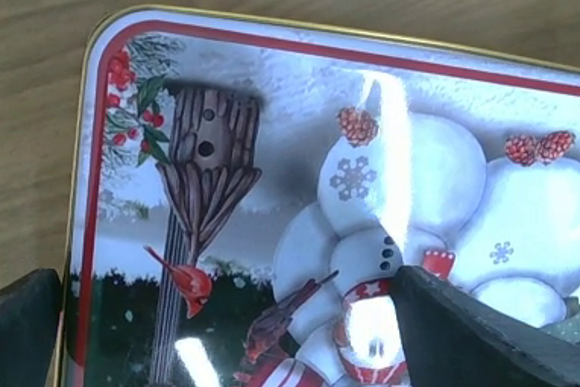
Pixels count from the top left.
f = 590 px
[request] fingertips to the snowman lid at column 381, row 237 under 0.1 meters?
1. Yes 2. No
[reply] 1
